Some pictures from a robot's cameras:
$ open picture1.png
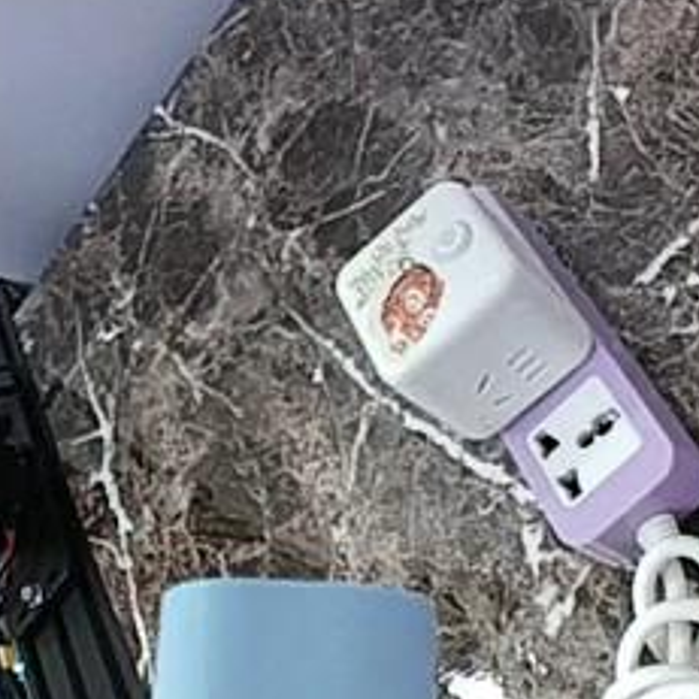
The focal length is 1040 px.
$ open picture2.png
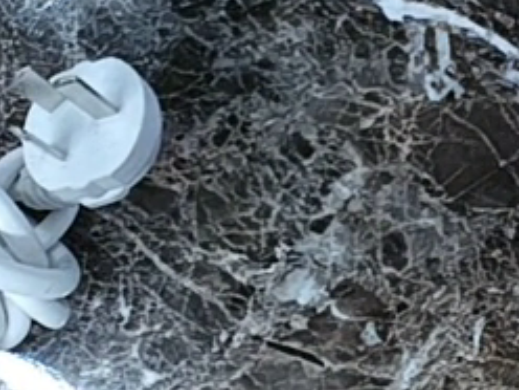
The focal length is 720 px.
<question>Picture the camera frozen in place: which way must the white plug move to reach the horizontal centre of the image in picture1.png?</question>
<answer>Left.</answer>
